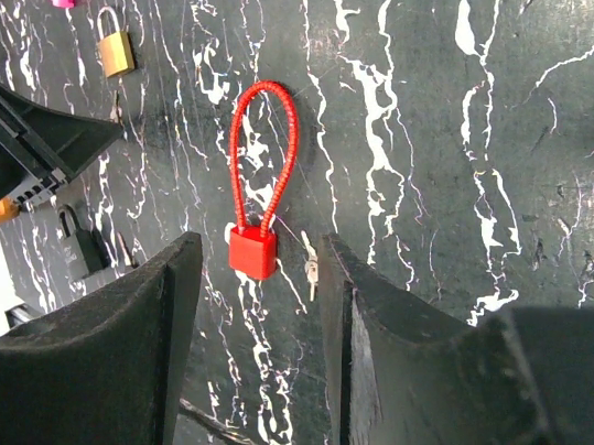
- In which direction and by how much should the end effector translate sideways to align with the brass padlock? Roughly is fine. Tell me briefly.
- Should be 126 mm left.
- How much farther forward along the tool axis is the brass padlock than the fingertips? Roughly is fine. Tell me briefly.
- Around 256 mm to go.
